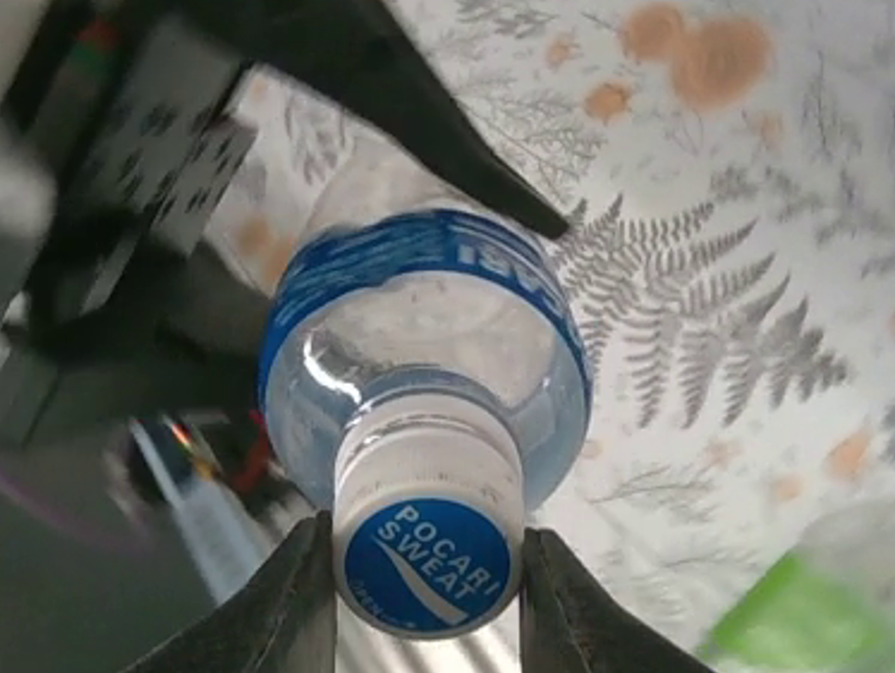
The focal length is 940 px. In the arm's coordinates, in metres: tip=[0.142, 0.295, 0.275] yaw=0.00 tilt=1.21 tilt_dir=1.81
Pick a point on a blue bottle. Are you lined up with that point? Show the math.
Blue bottle: at (429, 341)
Going straight down, the gripper lands at: (758, 619)
Error right in the image ≈ -0.005 m
Error up in the image ≈ 0.037 m
Image right, in the arm's axes = (cos(yaw), sin(yaw)) = (cos(0.00), sin(0.00)) = (1.000, 0.000)
Image up, in the arm's axes = (-sin(yaw), cos(yaw)) = (0.000, 1.000)
Move = error right * image right + error up * image up = -0.005 * (1.000, 0.000) + 0.037 * (0.000, 1.000) = (-0.005, 0.037) m
New position = tip + move = (0.142, 0.295) + (-0.005, 0.037) = (0.137, 0.332) m
Distance to move = sqrt((-0.005)^2 + 0.037^2) = 0.037 m
Lined up (within 0.02 m)? 0.037 >= 0.02, so no
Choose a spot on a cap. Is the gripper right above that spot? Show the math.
Cap: at (429, 544)
Going straight down, the gripper lands at: (758, 619)
Error right in the image ≈ 0.009 m (as if seen from straight overhead; perspective puts the point's pixel left of the landing spot)
Error up in the image ≈ -0.003 m
Image right, in the arm's axes = (cos(yaw), sin(yaw)) = (cos(0.00), sin(0.00)) = (1.000, 0.000)
Image up, in the arm's axes = (-sin(yaw), cos(yaw)) = (0.000, 1.000)
Move = error right * image right + error up * image up = 0.009 * (1.000, 0.000) + (-0.003) * (0.000, 1.000) = (0.009, -0.003) m
New position = tip + move = (0.142, 0.295) + (0.009, -0.003) = (0.151, 0.292) m
Distance to move = sqrt(0.009^2 + (-0.003)^2) = 0.009 m
Lined up (within 0.02 m)? 0.009 < 0.02, so yes
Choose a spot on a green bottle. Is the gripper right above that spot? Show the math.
Green bottle: at (824, 604)
Going straight down, the gripper lands at: (758, 619)
Error right in the image ≈ 0.022 m
Error up in the image ≈ 0.004 m
Image right, in the arm's axes = (cos(yaw), sin(yaw)) = (cos(0.00), sin(0.00)) = (1.000, 0.000)
Image up, in the arm's axes = (-sin(yaw), cos(yaw)) = (0.000, 1.000)
Move = error right * image right + error up * image up = 0.022 * (1.000, 0.000) + 0.004 * (0.000, 1.000) = (0.022, 0.004) m
New position = tip + move = (0.142, 0.295) + (0.022, 0.004) = (0.164, 0.299) m
Distance to move = sqrt(0.022^2 + 0.004^2) = 0.022 m
Lined up (within 0.02 m)? 0.022 >= 0.02, so no
